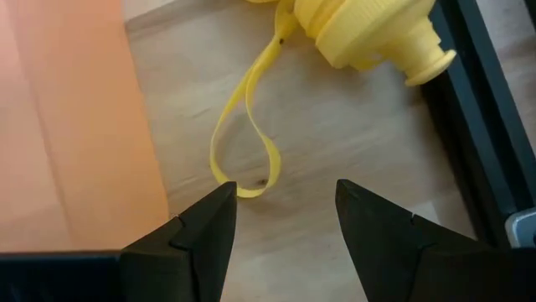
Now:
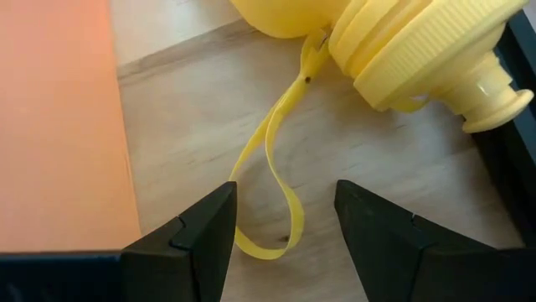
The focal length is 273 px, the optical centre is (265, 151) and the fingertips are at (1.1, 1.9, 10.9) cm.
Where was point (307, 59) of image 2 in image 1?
[281, 22]
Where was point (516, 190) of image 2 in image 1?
[452, 136]
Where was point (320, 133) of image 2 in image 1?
[292, 90]
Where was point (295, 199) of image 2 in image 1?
[273, 148]
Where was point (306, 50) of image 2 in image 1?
[279, 14]
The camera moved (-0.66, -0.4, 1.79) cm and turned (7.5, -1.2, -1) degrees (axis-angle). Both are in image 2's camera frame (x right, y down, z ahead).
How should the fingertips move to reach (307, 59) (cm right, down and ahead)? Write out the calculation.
Same point in image 1: (281, 22)
Lens distortion: small
Corrected for the turn = (281, 22) rotated by (-7.5, 1.2, 1) degrees = (288, 64)
Parallax in x = 288 - 307 = -19 px
Pixels from centre = 288 - 265 = 23 px
Depth = (focal length * move right - pixels from centre * move ahead) / parallax = (273 * (-0.66) - 23 * 1.79) / (-19) = (-180.18 - 41.17) / (-19) = -221.35 / (-19) = 11.7 cm
Right of the camera = (x - centre x) * depth / focal length = (307 - 265) * 11.7 / 273 = 1.8 cm
Down from the camera = (y - centre y) * depth / focal length = (59 - 151) * 11.7 / 273 = -3.9 cm
From the fingertips = (right, down, depth) - fingertips = (1.8, -3.9, 11.7) - (1.1, 1.9, 10.9) = (0.7, -5.8, 0.8) cm
Would closing now pinch that exact spot? no
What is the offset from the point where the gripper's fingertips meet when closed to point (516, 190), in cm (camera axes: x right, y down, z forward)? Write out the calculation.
Same point in image 1: (452, 136)
Lens distortion: small
Corrected for the turn = (452, 136) rotated by (-7.5, 1.2, 1) degrees = (461, 175)
Parallax in x = 461 - 516 = -55 px
Pixels from centre = 461 - 265 = 196 px
Depth = (focal length * move right - pixels from centre * move ahead) / parallax = (273 * (-0.66) - 196 * 1.79) / (-55) = (-180.18 - 350.84) / (-55) = -531.02 / (-55) = 9.7 cm
Right of the camera = (x - centre x) * depth / focal length = (516 - 265) * 9.7 / 273 = 8.9 cm
Down from the camera = (y - centre y) * depth / focal length = (190 - 151) * 9.7 / 273 = 1.4 cm
From the fingertips = (right, down, depth) - fingertips = (8.9, 1.4, 9.7) - (1.1, 1.9, 10.9) = (7.8, -0.5, -1.2) cm
Would closing now pinch that exact spot? no
